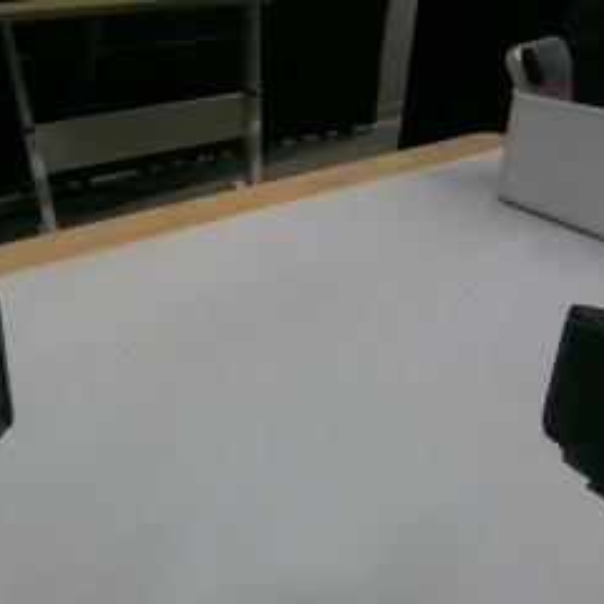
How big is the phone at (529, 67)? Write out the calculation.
Real size ≈ 5.5 cm
Edge pixels: (507, 67), (570, 67)
Apparent size = 570 − 507 = 63 px
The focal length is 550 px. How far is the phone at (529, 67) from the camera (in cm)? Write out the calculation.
Depth = focal length × real size ÷ apparent size = 550 × 5.5 ÷ 63 = 48.0 cm
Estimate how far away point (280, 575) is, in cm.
21.0
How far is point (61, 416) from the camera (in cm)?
28.3
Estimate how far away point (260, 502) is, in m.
0.24
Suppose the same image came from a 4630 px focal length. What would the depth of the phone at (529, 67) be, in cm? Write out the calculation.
Depth = focal length × real size ÷ apparent size = 4630 × 5.5 ÷ 63 = 404.2 cm
